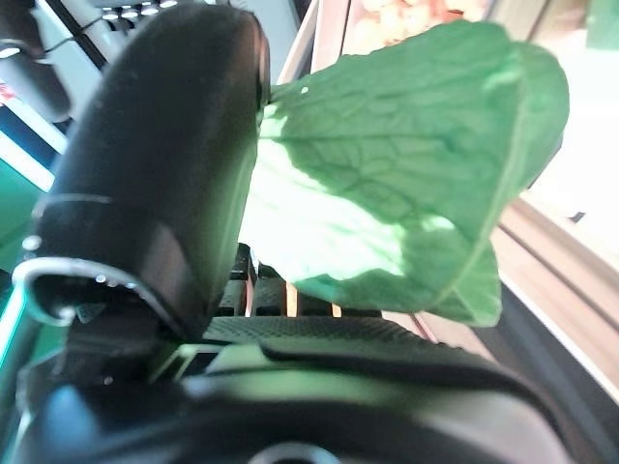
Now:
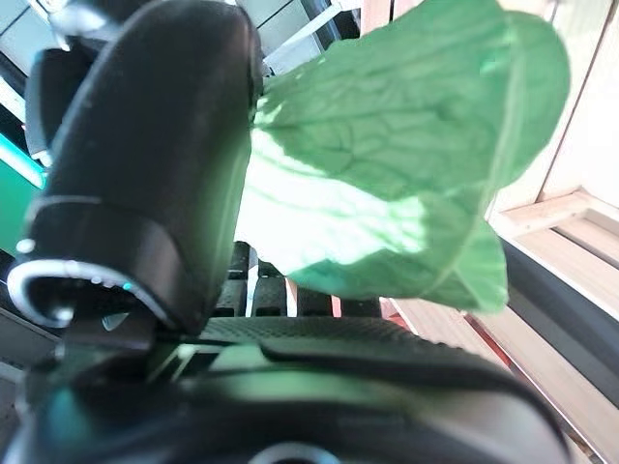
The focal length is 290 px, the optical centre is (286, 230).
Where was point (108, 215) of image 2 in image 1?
on the gripper
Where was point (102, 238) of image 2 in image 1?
on the gripper
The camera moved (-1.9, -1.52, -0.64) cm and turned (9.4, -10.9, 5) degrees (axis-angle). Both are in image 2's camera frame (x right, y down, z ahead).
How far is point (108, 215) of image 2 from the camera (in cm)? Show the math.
Match in image 1: it moves with the camera, so can't triangulate
Depth by eye: about 5.1 cm
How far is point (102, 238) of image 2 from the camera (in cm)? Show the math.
Match in image 1: it moves with the camera, so can't triangulate
Depth by eye: about 5.0 cm
